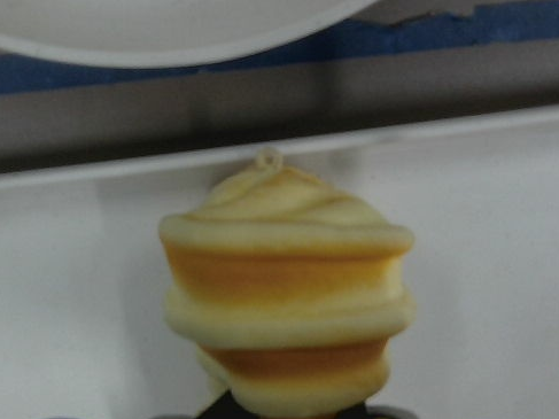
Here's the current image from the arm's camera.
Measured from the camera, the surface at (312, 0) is 11cm away.
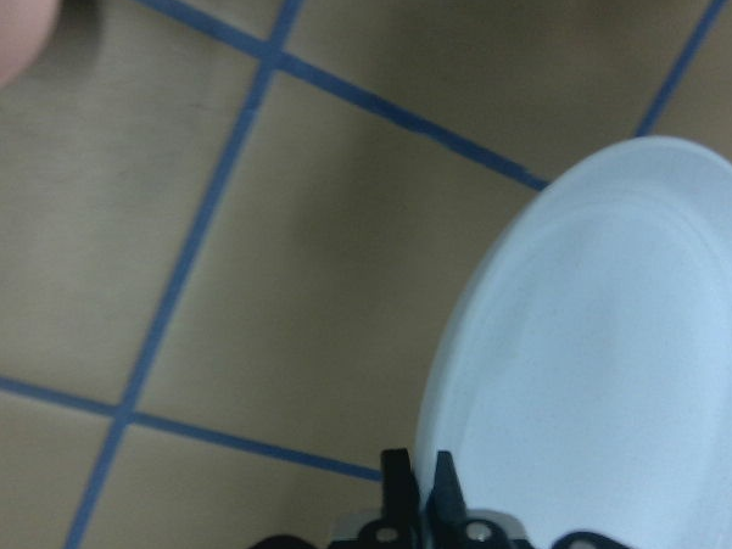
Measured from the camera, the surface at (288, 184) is 34cm away.
